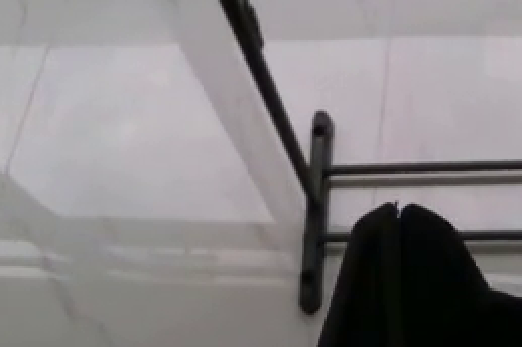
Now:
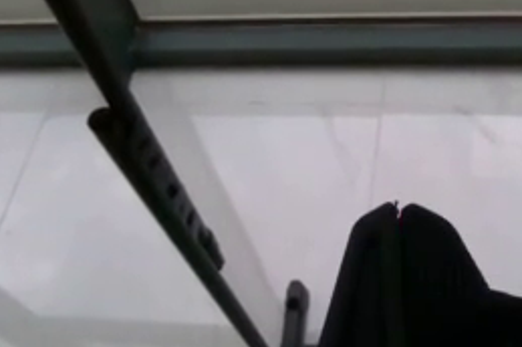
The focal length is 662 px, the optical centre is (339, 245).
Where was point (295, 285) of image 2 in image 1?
[320, 115]
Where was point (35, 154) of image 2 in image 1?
[67, 13]
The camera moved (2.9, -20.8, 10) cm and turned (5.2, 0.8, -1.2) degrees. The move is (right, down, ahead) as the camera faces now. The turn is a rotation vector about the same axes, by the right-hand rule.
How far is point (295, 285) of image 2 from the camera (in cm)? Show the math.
In image 1: (320, 115)
Lens distortion: small
With the camera's turn undone = (320, 115) rotated by (-5.2, -0.8, 1.2) degrees = (313, 176)
Shift in y = 176 − 285 = -109 px
Pixels from centre = 176 − 245 = -69 px
Depth = (focal length × move down − pixels from centre × move ahead) / shift = (662 × (-20.8) − (-69) × 10) / (-109) = (-13769.6 − (-690)) / (-109) = -13079.6 / (-109) = 120.0 cm
